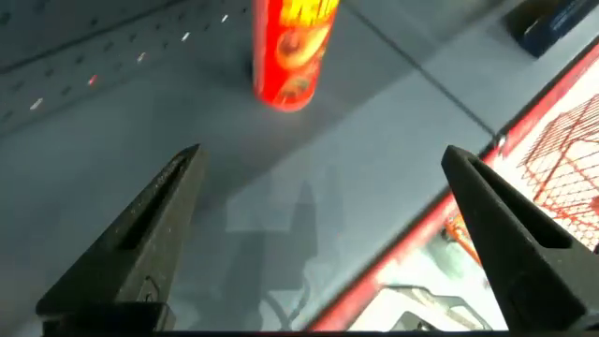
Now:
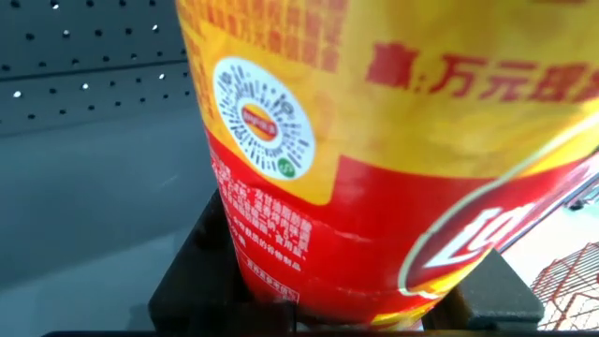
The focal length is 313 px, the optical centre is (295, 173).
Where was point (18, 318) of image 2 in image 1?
[231, 248]
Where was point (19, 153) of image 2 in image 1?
[144, 116]
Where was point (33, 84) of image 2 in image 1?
[134, 45]
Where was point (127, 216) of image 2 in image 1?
[262, 158]
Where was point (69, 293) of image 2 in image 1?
[254, 226]
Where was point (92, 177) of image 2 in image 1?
[215, 127]
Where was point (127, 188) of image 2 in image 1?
[249, 132]
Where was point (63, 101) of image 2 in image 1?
[158, 55]
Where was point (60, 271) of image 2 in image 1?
[238, 211]
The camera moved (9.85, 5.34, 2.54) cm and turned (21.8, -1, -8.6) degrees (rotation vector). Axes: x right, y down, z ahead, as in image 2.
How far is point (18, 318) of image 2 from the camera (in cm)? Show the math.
Same point in image 1: (231, 248)
Lens distortion: small
With the camera's turn undone = (231, 248) rotated by (-21.8, 1, 8.6) degrees = (203, 380)
Parallax in x = 203 - 18 = 185 px
Pixels from centre = 203 - 295 = -92 px
Depth = (focal length × move right - pixels from centre × move ahead) / parallax = (313 × 9.85 - (-92) × 2.54) / 185 = (3083.05 - (-233.68)) / 185 = 3316.73 / 185 = 17.9 cm
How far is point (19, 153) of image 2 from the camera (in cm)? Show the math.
Same point in image 1: (144, 116)
Lens distortion: small
With the camera's turn undone = (144, 116) rotated by (-21.8, 1, 8.6) degrees = (153, 215)
Parallax in x = 153 - 19 = 134 px
Pixels from centre = 153 - 295 = -142 px
Depth = (focal length × move right - pixels from centre × move ahead) / parallax = (313 × 9.85 - (-142) × 2.54) / 134 = (3083.05 - (-360.68)) / 134 = 3443.73 / 134 = 25.7 cm
